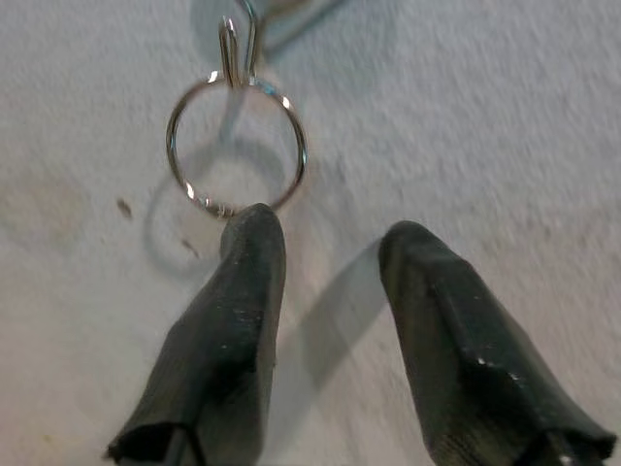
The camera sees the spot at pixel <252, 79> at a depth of 11.1 centimetres.
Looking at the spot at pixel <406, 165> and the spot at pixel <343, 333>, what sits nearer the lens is the spot at pixel <406, 165>.
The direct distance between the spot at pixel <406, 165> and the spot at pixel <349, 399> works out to 8.0 centimetres.
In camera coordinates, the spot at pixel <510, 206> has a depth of 9.5 centimetres.
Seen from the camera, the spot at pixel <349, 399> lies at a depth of 13.1 centimetres.
